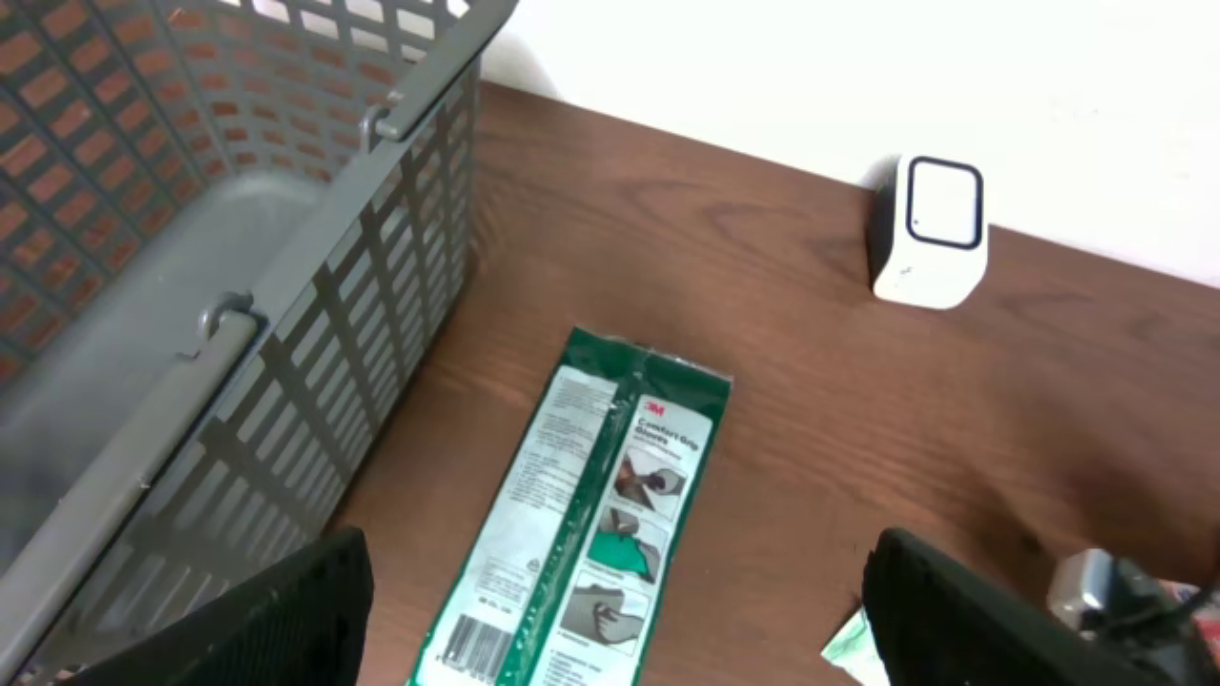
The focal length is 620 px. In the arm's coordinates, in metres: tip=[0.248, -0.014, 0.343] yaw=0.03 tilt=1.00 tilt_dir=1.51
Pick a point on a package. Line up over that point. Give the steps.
Package: at (553, 606)
Where the gripper would land: (527, 675)
Error right in the image ≈ 0.013 m
Error up in the image ≈ 0.041 m
Image right, in the arm's axes = (cos(yaw), sin(yaw)) = (cos(0.03), sin(0.03)) = (1.000, 0.030)
Image up, in the arm's axes = (-sin(yaw), cos(yaw)) = (-0.030, 1.000)
Move = error right × image right + error up × image up = 0.013 × (1.000, 0.030) + 0.041 × (-0.030, 1.000) = (0.012, 0.041) m
Goal = tip + move = (0.248, -0.014) + (0.012, 0.041) = (0.260, 0.027) m
Distance to move = √(0.012² + 0.041²) = 0.043 m
Lined up before the move (within 0.02 m)? 0.043 ≥ 0.02, so no
